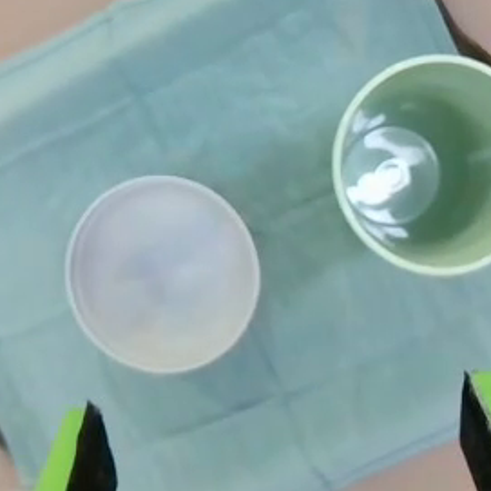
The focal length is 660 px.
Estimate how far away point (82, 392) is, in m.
0.41
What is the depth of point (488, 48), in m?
0.43
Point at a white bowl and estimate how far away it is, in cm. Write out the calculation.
Location: (162, 272)
Endpoints: (163, 176), (163, 374)
Size in the image = 374 - 176 = 198 px
Actual size ≈ 11.8 cm
Distance from the camera = focal length × actual size / size in the image = 660 × 11.8 / 198 = 39.3 cm
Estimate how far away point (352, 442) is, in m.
0.41
